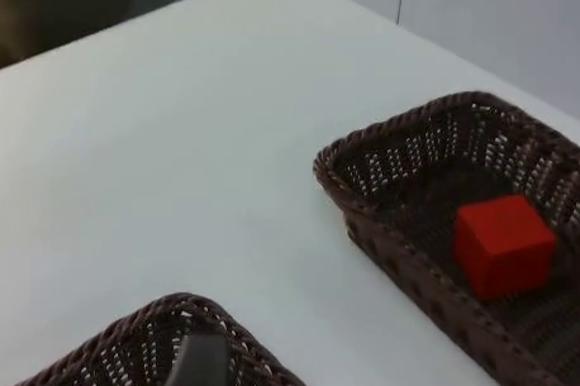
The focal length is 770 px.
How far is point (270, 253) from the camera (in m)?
0.638
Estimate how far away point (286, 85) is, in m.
0.826
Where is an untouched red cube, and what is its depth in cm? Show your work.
Location: (503, 239)
Edges: (457, 258), (553, 234)
Size in pixels = sqrt((553 - 457)^2 + (258 - 234)^2) = 99 px
True size ≈ 6.8 cm
Depth = focal length * true size / size in pixels = 770 * 6.8 / 99 = 52.9 cm
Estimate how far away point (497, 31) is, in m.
0.787
